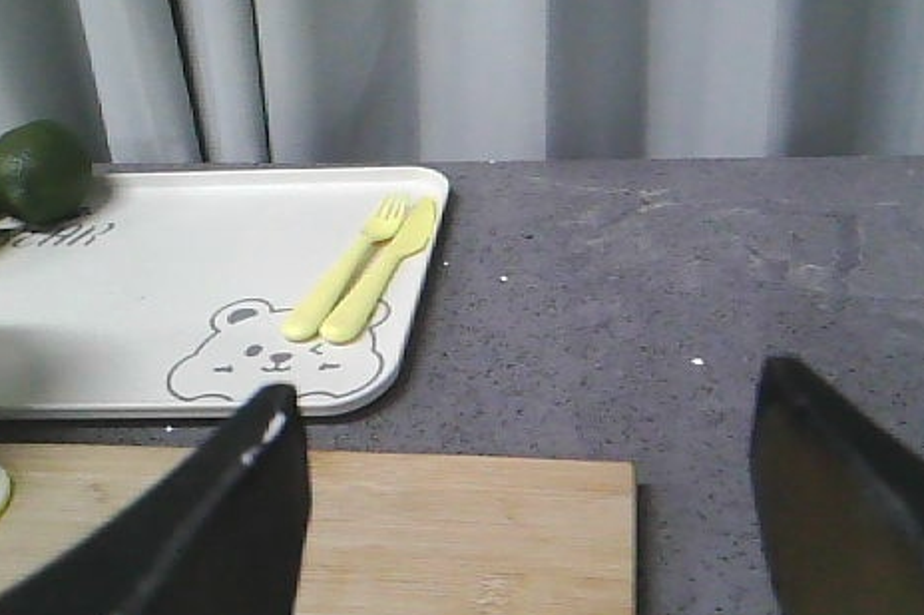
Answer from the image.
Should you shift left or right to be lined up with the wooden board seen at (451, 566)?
Going by the photo, left.

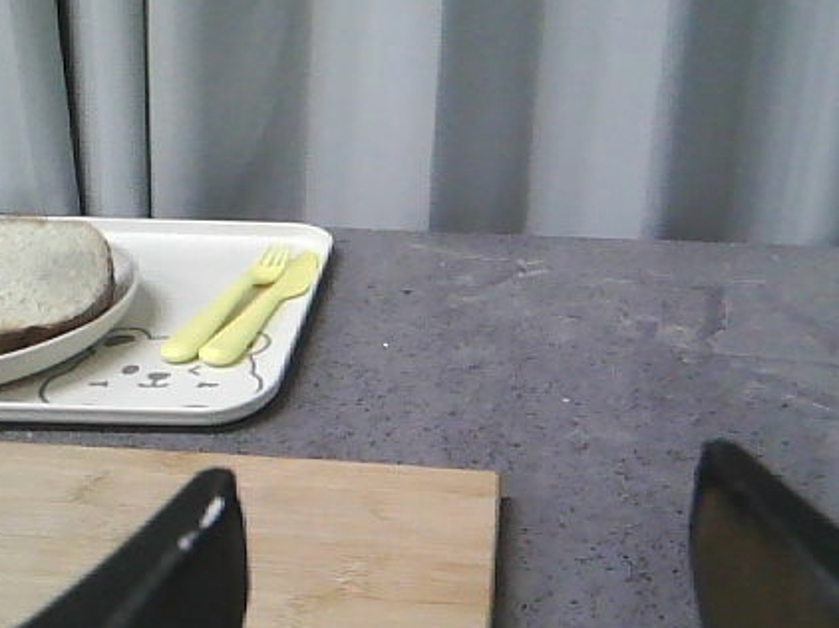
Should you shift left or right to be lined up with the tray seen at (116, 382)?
Going by the photo, left.

